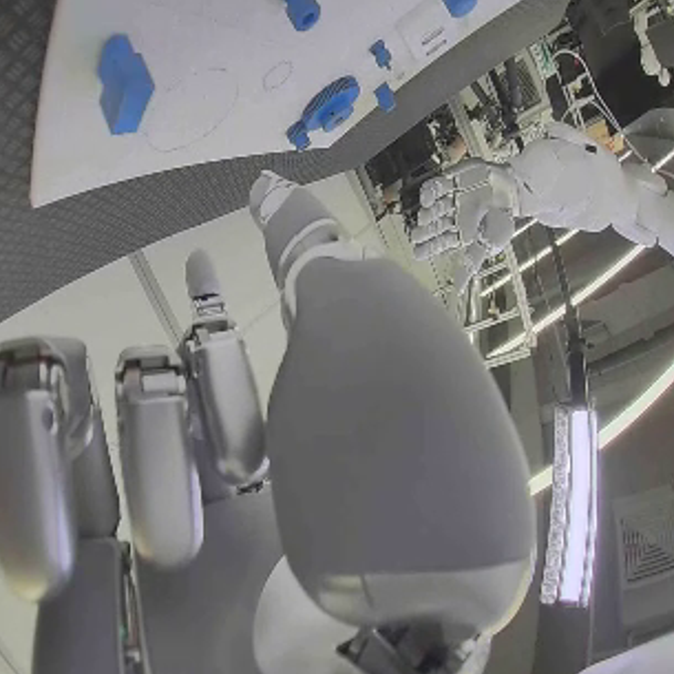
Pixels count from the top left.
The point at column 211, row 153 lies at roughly 8in from the camera.
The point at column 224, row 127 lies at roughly 7in from the camera.
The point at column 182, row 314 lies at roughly 37in from the camera.
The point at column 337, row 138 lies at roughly 16in from the camera.
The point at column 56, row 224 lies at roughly 5in from the camera.
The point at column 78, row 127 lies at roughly 3in from the camera.
